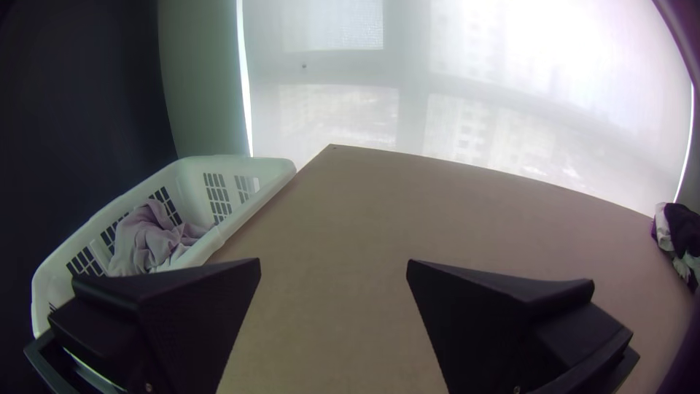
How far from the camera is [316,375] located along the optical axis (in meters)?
0.167

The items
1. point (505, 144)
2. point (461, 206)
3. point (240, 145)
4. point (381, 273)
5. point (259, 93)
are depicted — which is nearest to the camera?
point (381, 273)

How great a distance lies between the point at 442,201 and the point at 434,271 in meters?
0.329

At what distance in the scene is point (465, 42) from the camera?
1.619 feet

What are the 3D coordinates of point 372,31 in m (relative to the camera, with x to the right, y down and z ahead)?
(0.107, -0.461, 0.559)

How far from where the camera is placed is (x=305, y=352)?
0.185m

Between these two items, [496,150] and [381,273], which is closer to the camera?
[381,273]

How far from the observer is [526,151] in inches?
22.55

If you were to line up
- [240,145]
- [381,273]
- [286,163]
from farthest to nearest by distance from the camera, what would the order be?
[240,145] > [286,163] > [381,273]

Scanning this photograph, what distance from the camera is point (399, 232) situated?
0.318 meters

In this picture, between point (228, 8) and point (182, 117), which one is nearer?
point (228, 8)

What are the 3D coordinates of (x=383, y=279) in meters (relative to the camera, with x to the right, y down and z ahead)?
(0.054, 0.082, 0.253)

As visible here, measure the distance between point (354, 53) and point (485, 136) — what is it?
439 mm

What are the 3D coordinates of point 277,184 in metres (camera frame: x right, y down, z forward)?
(-0.087, -0.027, 0.393)

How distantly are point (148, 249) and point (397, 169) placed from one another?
0.539m

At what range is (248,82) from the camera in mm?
762

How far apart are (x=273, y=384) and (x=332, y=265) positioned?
0.478ft

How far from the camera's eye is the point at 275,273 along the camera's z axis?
0.264 m

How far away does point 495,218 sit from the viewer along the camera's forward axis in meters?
0.332

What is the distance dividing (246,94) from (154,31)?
2.178 ft

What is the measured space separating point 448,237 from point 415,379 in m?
0.196

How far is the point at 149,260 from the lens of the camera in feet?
1.326
